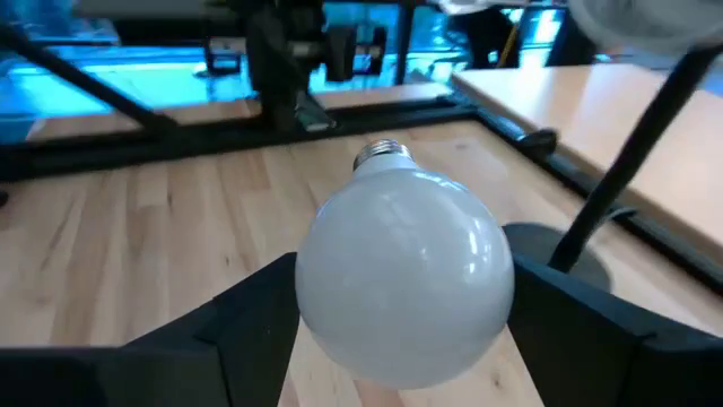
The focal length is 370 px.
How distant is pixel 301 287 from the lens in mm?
89

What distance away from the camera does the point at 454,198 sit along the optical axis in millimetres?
90

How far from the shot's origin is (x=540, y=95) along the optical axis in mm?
943

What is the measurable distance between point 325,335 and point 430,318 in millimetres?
26

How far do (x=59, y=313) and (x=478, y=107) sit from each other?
2.317 ft

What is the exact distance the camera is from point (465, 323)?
0.266 ft

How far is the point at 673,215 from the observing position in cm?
55.4

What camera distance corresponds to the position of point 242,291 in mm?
78

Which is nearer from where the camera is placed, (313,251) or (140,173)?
(313,251)

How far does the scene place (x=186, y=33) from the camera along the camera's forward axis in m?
0.750

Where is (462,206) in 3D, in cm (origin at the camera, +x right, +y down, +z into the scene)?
(2.3, 0.0, 8.9)

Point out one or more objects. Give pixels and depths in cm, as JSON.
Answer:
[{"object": "lightbulb", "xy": [398, 288], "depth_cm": 8.0}]

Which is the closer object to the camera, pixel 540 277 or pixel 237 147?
pixel 540 277

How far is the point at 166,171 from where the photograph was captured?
1.640 ft

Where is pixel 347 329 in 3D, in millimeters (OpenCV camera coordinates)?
(-5, 28, 83)

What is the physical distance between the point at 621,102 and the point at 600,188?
0.786m

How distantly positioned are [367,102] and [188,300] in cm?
50.9

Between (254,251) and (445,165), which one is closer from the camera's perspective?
(254,251)
